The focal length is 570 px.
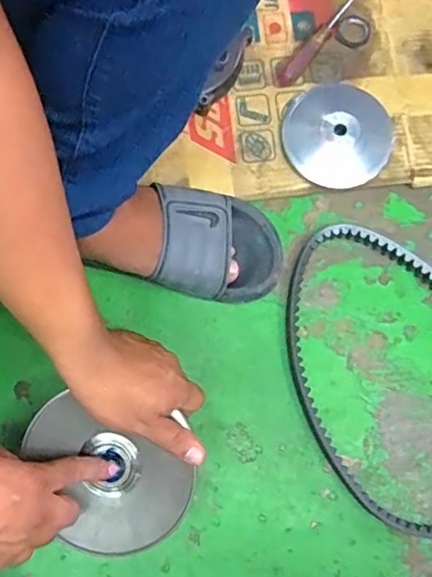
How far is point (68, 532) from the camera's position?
492 millimetres

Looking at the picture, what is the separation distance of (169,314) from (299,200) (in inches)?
7.60

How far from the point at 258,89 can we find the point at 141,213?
221 millimetres

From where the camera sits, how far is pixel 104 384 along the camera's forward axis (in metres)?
0.42

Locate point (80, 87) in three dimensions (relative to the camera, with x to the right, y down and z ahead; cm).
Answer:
(-8.7, -12.8, 36.2)

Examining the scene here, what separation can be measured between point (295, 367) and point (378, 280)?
0.462ft

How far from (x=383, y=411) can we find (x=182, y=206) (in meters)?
0.30

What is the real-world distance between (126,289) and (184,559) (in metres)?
0.28

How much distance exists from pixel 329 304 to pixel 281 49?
0.30 m

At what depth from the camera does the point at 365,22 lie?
0.68 meters

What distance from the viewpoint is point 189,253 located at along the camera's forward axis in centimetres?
57.2

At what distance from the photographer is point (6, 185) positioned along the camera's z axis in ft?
1.07

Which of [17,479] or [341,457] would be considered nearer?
[17,479]

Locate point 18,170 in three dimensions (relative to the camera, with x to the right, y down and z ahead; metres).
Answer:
(-0.114, -0.068, 0.324)

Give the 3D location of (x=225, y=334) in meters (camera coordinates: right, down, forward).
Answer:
(0.009, 0.050, 0.612)

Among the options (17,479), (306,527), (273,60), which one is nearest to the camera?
(17,479)

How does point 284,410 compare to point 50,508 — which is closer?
point 50,508

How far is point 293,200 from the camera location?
0.64m

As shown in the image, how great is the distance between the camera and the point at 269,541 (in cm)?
56.7

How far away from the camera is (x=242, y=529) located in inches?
22.35

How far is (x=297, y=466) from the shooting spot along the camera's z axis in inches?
22.97

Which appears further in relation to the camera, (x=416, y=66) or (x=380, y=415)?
(x=416, y=66)

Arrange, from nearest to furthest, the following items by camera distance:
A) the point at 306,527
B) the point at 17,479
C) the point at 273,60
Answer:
the point at 17,479
the point at 306,527
the point at 273,60
